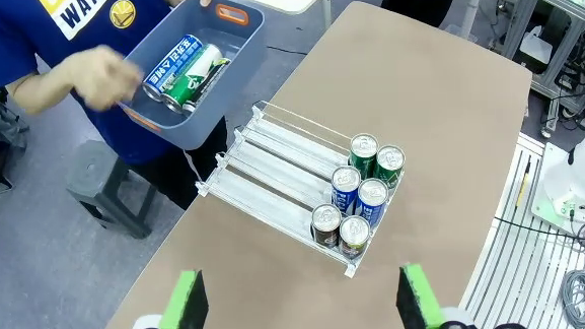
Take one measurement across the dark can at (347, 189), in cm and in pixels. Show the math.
True size ≈ 4.4 cm
Edge pixels: (332, 186), (357, 192)
Size in the image = √((357 - 332)² + (192 - 186)²) = 26 px
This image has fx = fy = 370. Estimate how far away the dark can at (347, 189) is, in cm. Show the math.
Distance from the camera = focal length × true size / size in the image = 370 × 4.4 / 26 = 62.6 cm
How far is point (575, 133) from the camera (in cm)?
175.0
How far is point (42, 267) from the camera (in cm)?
159.4
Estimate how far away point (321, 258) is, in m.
0.705
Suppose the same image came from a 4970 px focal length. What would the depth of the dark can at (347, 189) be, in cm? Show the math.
Distance from the camera = focal length × true size / size in the image = 4970 × 4.4 / 26 = 841.1 cm
